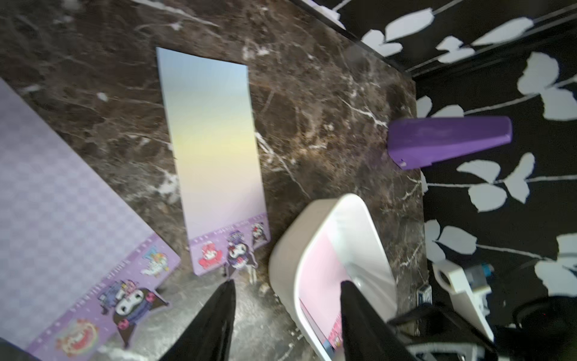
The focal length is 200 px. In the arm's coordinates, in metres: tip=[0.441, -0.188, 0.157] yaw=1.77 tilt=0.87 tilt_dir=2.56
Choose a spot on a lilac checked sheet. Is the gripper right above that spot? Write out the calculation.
Lilac checked sheet: pixel (62, 203)
Going straight down, the gripper lands at: (193, 241)
Error right in the picture ≈ -0.092 m
Error up in the picture ≈ 0.037 m
Picture right, in the arm's axes = (cos(yaw), sin(yaw)) = (cos(1.77), sin(1.77)) = (-0.198, 0.980)
Picture up, in the arm's axes = (-sin(yaw), cos(yaw)) = (-0.980, -0.198)
Move = error right × picture right + error up × picture up = -0.092 × (-0.198, 0.980) + 0.037 × (-0.980, -0.198) = (-0.018, -0.097) m
Goal = tip + move = (0.441, -0.188) + (-0.018, -0.097) = (0.423, -0.285) m
Distance to move = √((-0.018)² + (-0.097)²) = 0.099 m
Lined up (within 0.02 m)? 0.099 ≥ 0.02, so no
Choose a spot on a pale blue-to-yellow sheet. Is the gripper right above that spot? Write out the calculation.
Pale blue-to-yellow sheet: pixel (212, 140)
Going straight down, the gripper lands at: (193, 241)
Error right in the picture ≈ 0.015 m
Error up in the picture ≈ 0.098 m
Picture right, in the arm's axes = (cos(yaw), sin(yaw)) = (cos(1.77), sin(1.77)) = (-0.198, 0.980)
Picture up, in the arm's axes = (-sin(yaw), cos(yaw)) = (-0.980, -0.198)
Move = error right × picture right + error up × picture up = 0.015 × (-0.198, 0.980) + 0.098 × (-0.980, -0.198) = (-0.099, -0.005) m
Goal = tip + move = (0.441, -0.188) + (-0.099, -0.005) = (0.342, -0.193) m
Distance to move = √((-0.099)² + (-0.005)²) = 0.099 m
Lined up (within 0.02 m)? 0.099 ≥ 0.02, so no
